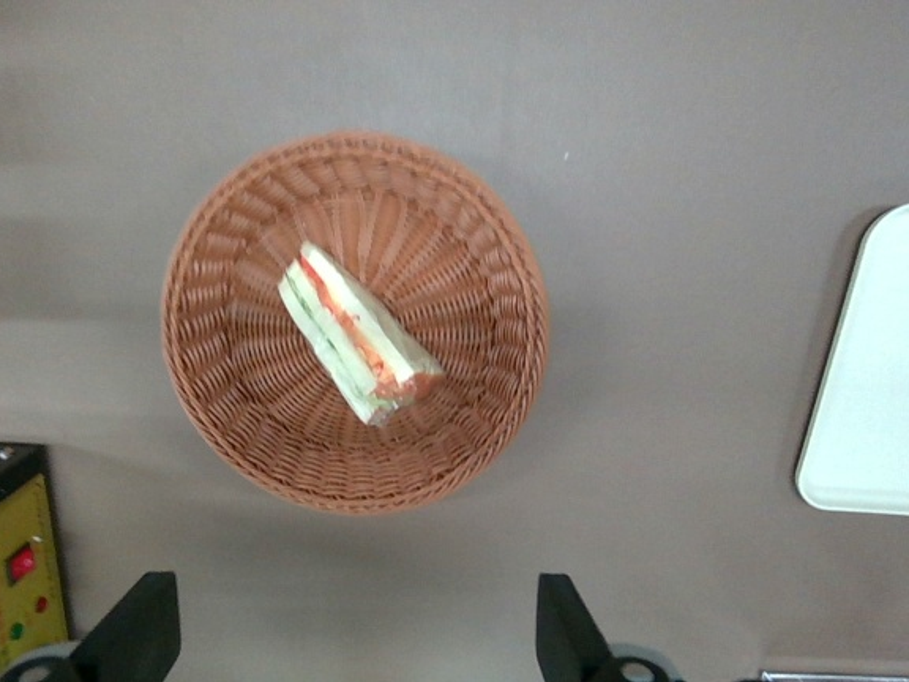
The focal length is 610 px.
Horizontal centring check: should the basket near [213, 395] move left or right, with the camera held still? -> right
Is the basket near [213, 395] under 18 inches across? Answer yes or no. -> yes
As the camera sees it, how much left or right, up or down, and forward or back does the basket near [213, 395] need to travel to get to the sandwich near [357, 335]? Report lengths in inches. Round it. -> right 5 inches / up 2 inches / back 3 inches
